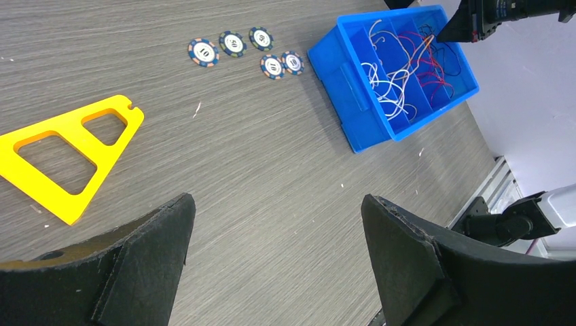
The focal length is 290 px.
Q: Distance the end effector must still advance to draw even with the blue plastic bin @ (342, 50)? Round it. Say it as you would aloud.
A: thirty-two centimetres
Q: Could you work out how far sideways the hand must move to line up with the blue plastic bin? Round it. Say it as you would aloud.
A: right by nine centimetres
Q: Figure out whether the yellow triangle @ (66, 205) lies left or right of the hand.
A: left
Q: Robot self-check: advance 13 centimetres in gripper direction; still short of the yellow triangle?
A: no
